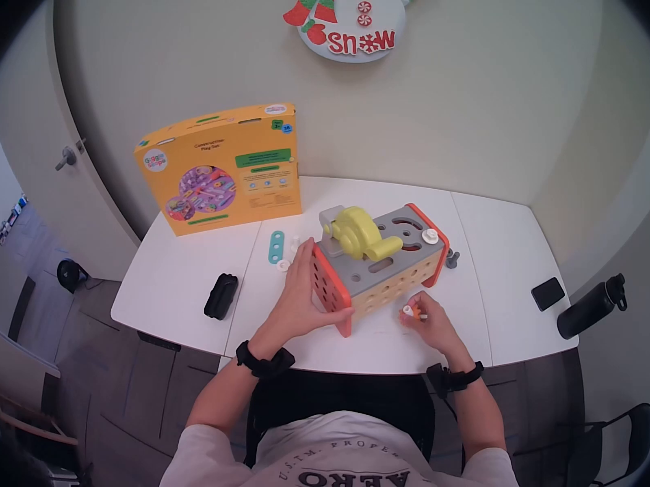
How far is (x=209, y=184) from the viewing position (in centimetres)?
57.1

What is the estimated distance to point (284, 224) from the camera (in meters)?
0.70

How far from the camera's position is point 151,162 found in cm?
47.1

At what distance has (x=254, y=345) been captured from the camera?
14.32 inches

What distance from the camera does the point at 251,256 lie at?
629mm

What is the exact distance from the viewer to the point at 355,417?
0.45 m

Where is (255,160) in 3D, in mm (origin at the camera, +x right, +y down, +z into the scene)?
(-164, -195, 549)

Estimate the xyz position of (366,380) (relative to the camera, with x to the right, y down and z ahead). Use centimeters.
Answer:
(9.7, 32.2, 52.0)

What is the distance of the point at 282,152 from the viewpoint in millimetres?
549

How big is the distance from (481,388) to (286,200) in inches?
24.84

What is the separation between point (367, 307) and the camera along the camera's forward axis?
451 mm

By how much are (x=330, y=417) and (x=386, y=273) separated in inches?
13.21

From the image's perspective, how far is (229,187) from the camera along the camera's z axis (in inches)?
23.23

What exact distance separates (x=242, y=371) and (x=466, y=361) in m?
0.38

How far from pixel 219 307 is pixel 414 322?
427 millimetres

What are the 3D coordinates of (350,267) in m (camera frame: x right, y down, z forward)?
(0.042, 0.041, 0.418)

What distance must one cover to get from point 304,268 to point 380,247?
171mm

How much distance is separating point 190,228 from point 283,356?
47.3 cm
